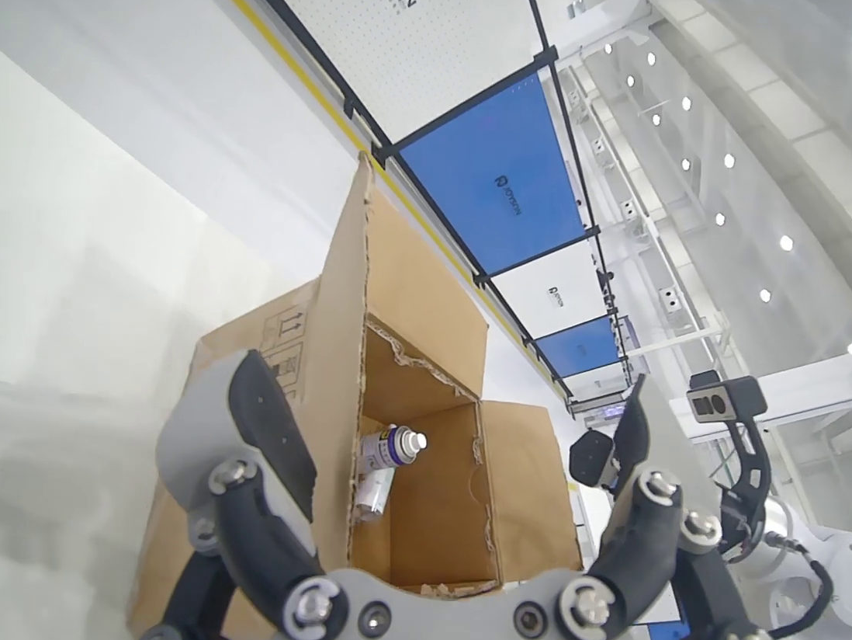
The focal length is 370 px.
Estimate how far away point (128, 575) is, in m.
0.250
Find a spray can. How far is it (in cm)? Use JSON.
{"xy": [395, 445], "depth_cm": 42.3}
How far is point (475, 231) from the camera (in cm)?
287.6
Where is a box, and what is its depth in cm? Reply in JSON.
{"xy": [385, 340], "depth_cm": 37.6}
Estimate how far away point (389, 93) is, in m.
1.971
